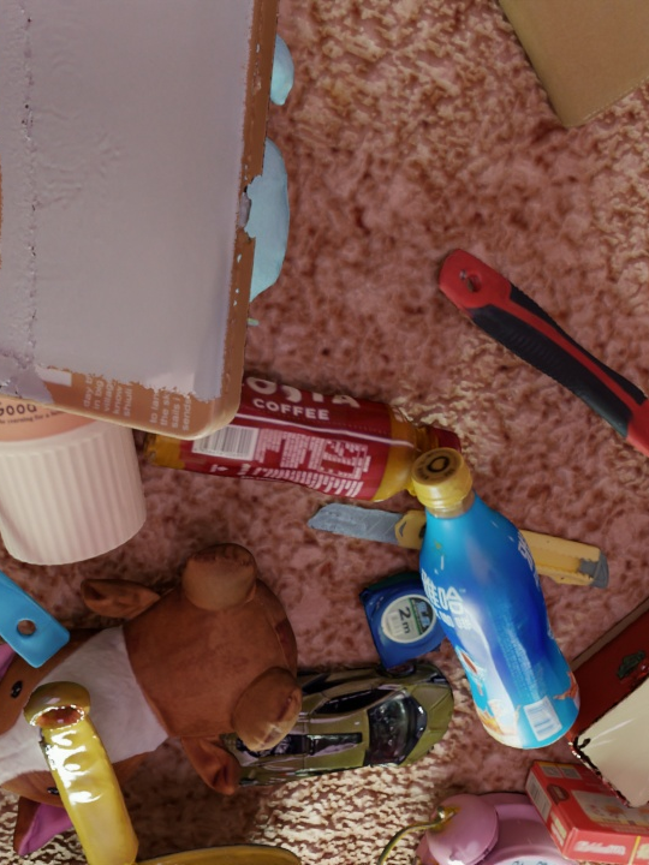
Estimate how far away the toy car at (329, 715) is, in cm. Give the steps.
Endpoints: (224, 739), (454, 703)
Actual size: about 14.6 cm
Size in pixels = sqrt((454 - 224)^2 + (739 - 703)^2) = 233 px
Focal length: about 1100 px
Depth = focal length * actual size / size in pixels = 1100 * 14.6 / 233 = 68.9 cm
